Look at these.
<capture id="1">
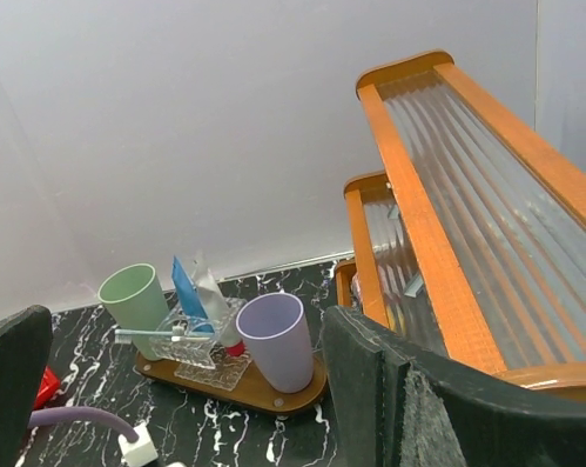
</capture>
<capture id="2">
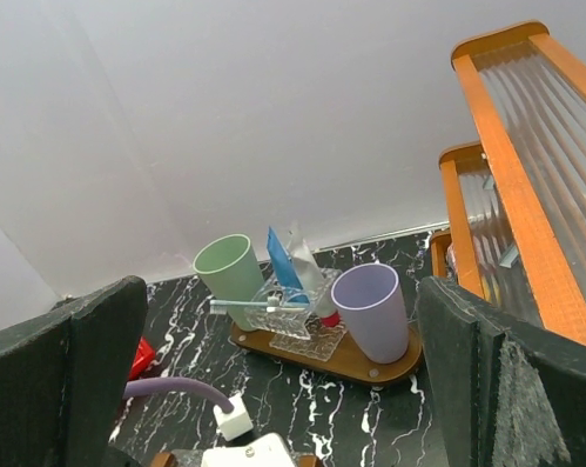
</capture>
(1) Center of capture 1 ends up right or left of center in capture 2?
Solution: right
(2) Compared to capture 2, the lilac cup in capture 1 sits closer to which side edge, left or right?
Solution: left
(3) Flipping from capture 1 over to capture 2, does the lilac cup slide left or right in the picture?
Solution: right
